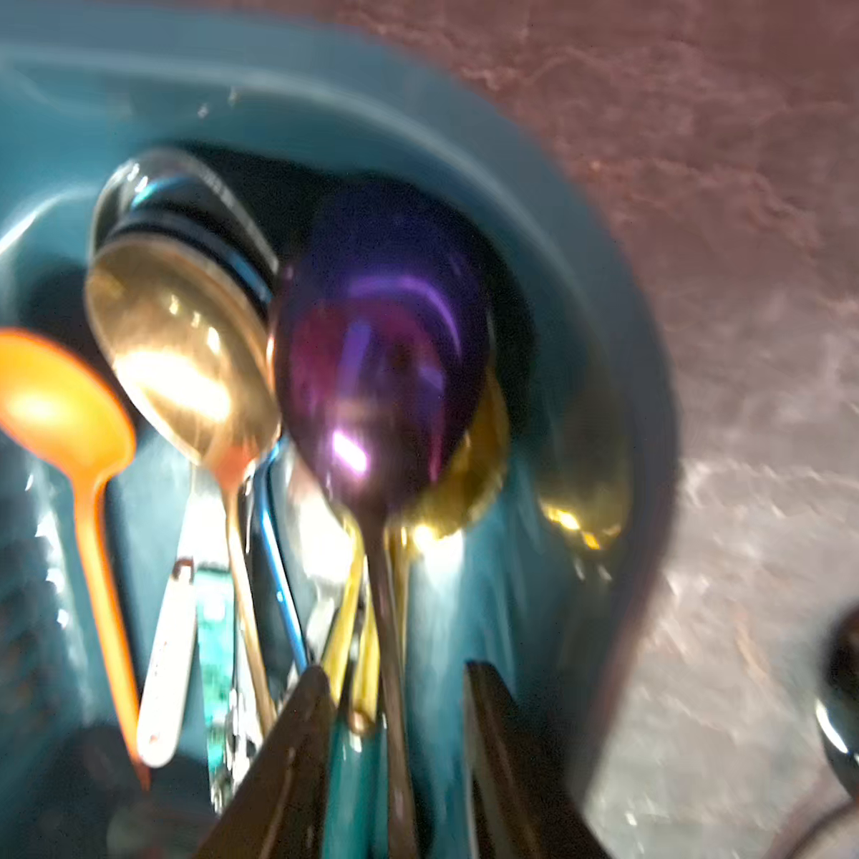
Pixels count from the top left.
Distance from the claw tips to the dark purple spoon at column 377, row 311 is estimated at 6.9 centimeters.
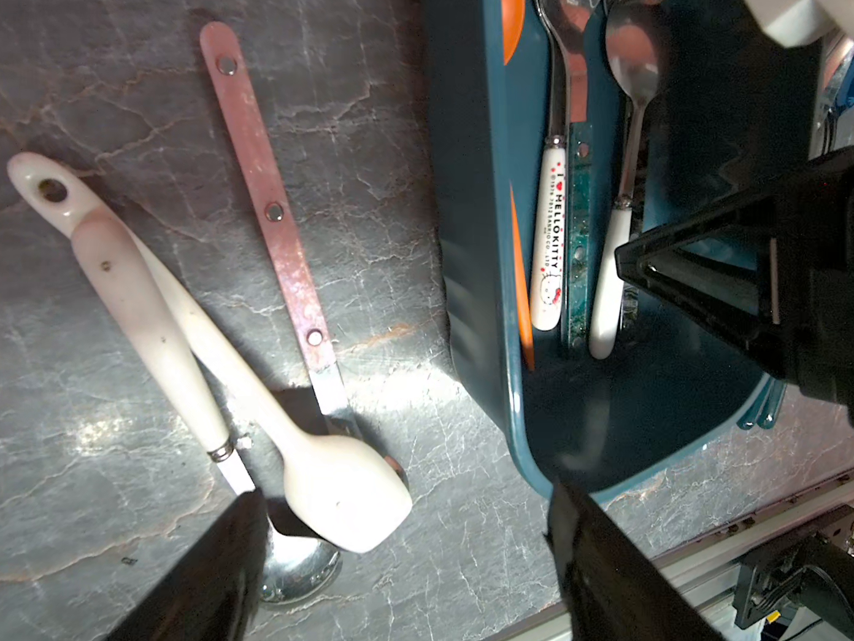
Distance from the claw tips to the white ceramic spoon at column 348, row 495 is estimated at 7.3 centimeters.
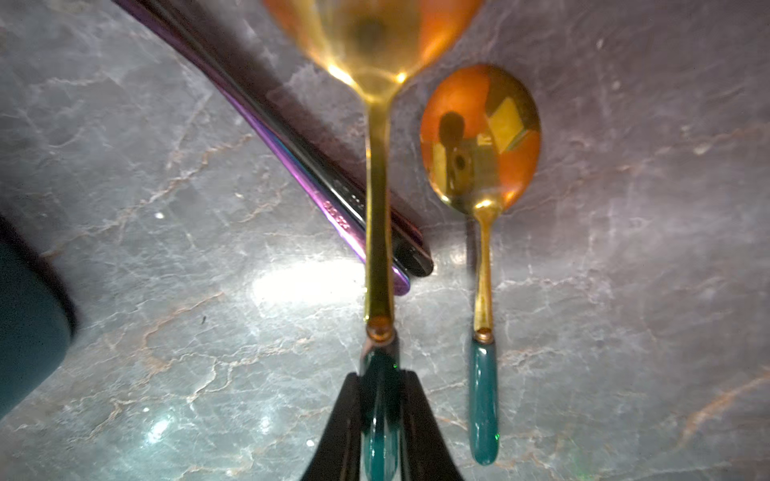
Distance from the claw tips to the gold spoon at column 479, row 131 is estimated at 8.9 centimeters.
